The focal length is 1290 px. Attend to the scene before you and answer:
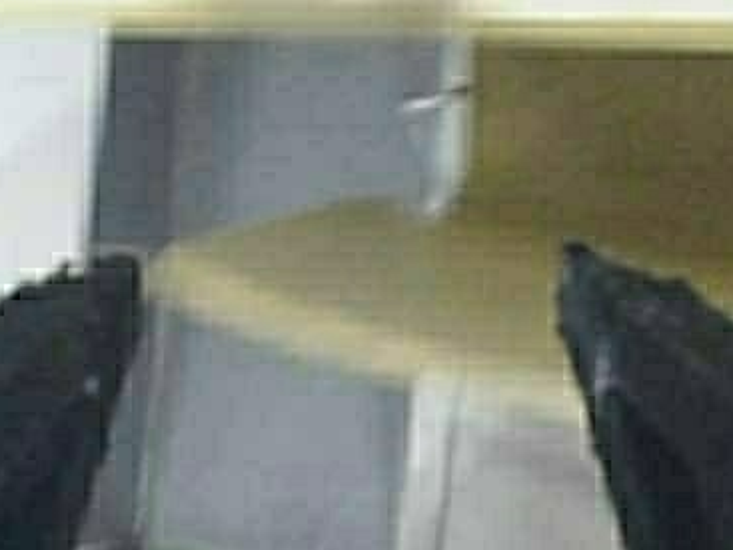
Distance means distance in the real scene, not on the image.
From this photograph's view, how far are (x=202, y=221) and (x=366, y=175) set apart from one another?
0.534 feet

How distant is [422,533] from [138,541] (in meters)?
0.27

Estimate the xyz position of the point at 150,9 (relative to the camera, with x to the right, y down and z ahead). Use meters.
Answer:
(-0.083, -0.102, 0.494)

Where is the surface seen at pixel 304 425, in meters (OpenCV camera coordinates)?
(-0.055, 0.135, 1.179)

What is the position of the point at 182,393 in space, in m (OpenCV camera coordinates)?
(-0.170, 0.109, 1.214)

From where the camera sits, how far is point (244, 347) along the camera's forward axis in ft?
3.93

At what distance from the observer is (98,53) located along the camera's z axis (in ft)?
3.49

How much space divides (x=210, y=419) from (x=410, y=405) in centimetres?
19.1

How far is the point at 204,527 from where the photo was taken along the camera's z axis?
1.21 metres

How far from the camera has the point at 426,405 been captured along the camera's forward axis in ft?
3.77

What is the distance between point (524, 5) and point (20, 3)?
0.659 feet

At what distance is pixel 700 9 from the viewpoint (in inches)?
16.97

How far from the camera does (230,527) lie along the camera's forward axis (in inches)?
47.16

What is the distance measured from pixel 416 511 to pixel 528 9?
761 millimetres

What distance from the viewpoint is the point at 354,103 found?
117.1 centimetres

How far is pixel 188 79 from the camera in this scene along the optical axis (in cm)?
121.6

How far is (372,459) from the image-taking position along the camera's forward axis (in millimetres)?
1162

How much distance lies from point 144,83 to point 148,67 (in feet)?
0.05
